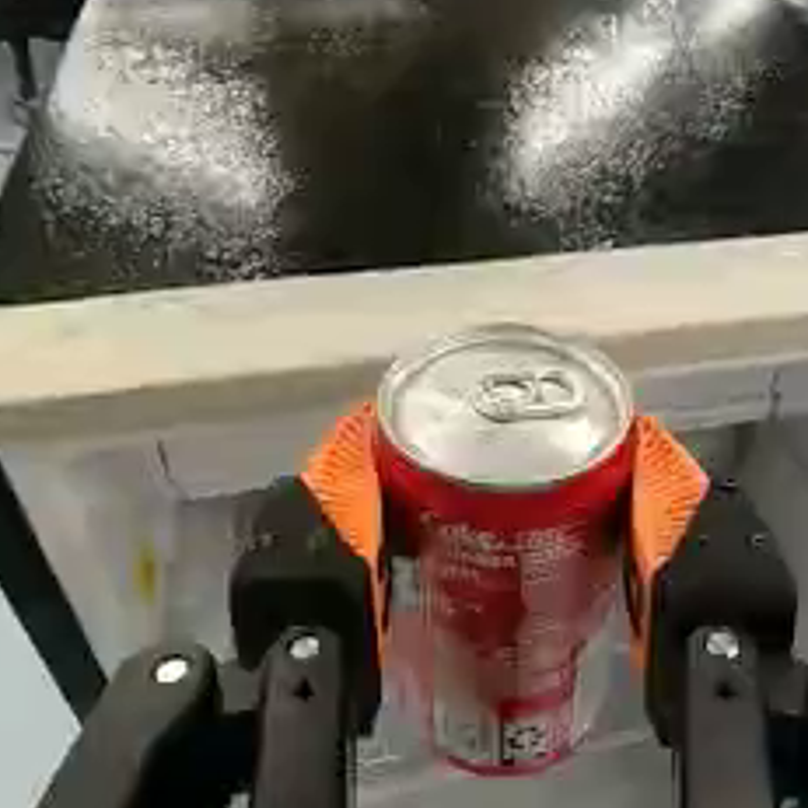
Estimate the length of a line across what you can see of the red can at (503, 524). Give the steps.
Real span: about 10.8 cm
Edges: (503, 327), (503, 771)
Span in pixels = 771 - 327 = 444 px
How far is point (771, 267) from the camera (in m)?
0.335
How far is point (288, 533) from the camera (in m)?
0.146
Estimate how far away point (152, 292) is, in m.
0.304
